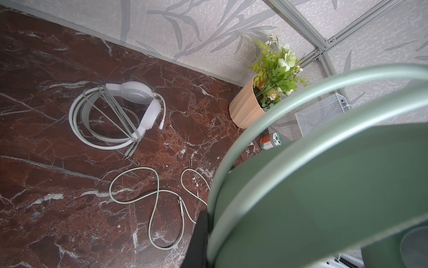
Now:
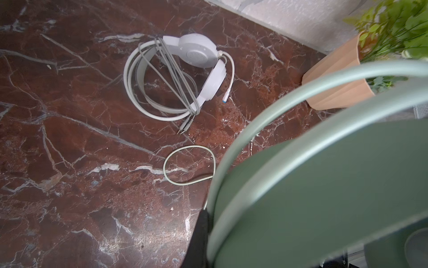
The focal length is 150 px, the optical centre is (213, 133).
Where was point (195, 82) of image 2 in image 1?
[137, 115]
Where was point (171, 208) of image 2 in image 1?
[118, 226]
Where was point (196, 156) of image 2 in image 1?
[141, 177]
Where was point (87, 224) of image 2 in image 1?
[25, 256]
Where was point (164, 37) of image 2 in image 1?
[107, 85]
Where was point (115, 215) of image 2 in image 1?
[58, 242]
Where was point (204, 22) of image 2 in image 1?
[144, 69]
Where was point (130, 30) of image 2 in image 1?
[75, 79]
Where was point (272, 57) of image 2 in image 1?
[204, 93]
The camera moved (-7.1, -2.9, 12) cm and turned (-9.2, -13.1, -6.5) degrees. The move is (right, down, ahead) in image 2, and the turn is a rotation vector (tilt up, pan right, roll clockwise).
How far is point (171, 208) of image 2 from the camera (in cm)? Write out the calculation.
Same point in image 1: (118, 226)
Lens distortion: small, but non-square pixels can throw off triangulation
Estimated depth ≈ 34.3 cm
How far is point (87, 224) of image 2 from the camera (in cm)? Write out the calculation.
Same point in image 1: (25, 256)
Lens distortion: small, but non-square pixels can throw off triangulation
Estimated depth ≈ 28.3 cm
